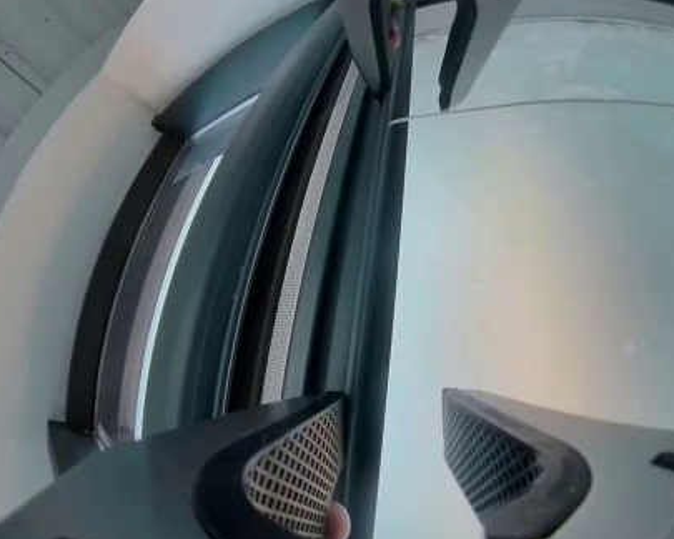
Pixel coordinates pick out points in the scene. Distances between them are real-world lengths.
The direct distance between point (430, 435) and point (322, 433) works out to 8 cm.
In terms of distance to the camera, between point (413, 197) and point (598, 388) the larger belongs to point (413, 197).
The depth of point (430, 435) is 13 cm.
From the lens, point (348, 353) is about 12 cm away.
